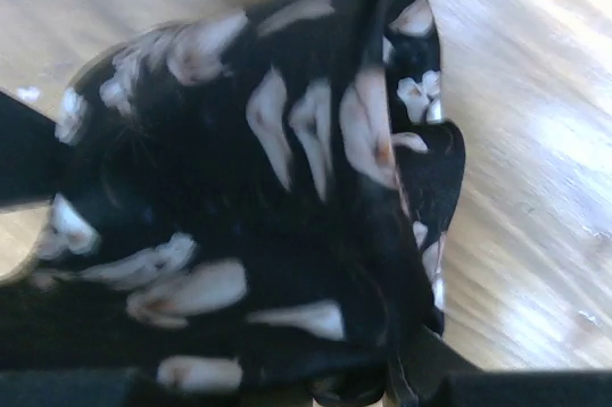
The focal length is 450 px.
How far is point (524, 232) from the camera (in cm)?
14.0
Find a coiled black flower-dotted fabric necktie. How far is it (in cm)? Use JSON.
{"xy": [256, 198], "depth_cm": 8.4}
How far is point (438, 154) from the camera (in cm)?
10.0
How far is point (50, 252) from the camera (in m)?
0.085
